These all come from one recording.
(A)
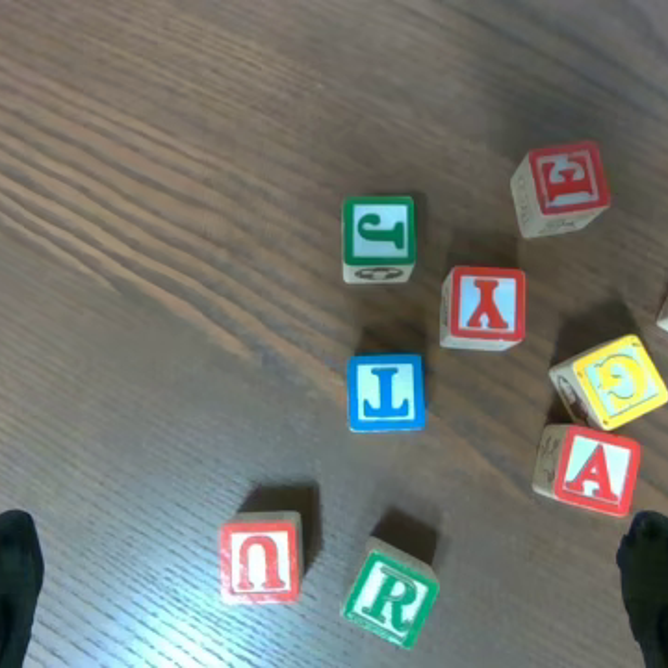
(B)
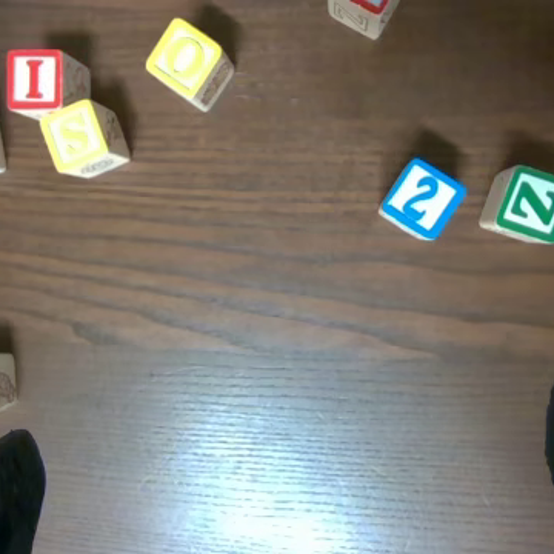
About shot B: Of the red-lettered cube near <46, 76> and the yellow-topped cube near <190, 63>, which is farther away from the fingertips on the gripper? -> the red-lettered cube
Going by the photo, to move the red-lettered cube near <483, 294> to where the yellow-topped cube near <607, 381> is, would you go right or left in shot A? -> right
